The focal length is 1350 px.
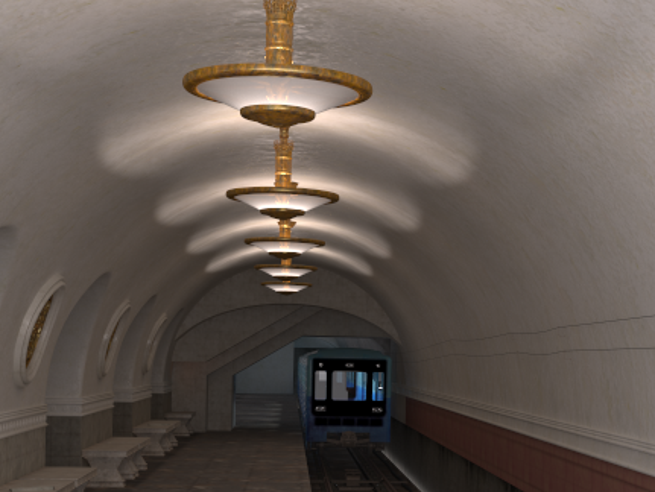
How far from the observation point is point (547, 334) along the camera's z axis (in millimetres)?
13638

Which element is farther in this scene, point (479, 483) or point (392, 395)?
point (392, 395)

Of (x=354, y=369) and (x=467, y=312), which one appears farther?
(x=354, y=369)

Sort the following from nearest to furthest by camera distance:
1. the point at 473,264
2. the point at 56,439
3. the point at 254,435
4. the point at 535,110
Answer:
the point at 535,110 → the point at 473,264 → the point at 56,439 → the point at 254,435

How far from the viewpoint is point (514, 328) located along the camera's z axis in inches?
611

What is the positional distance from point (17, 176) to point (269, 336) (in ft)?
74.4

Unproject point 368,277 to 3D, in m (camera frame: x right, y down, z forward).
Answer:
(0.84, 0.64, 27.65)

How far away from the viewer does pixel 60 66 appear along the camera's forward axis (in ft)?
28.6

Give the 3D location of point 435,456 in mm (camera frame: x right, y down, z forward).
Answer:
(2109, 4128, 26187)

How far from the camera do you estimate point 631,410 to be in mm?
10665

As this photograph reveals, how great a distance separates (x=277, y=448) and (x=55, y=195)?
52.0ft

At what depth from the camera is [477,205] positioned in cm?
1315

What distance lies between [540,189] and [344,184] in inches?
238

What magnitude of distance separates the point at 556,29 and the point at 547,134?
2.00 m

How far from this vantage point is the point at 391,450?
37493 mm

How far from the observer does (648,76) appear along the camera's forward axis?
275 inches

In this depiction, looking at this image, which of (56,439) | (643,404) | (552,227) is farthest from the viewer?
(56,439)

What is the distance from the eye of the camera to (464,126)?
35.0ft

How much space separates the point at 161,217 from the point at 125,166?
166 inches

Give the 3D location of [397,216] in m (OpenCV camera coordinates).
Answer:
(0.90, -0.37, 17.33)

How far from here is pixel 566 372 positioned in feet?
43.0

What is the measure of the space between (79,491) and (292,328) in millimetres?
18256

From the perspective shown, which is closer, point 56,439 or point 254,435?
point 56,439
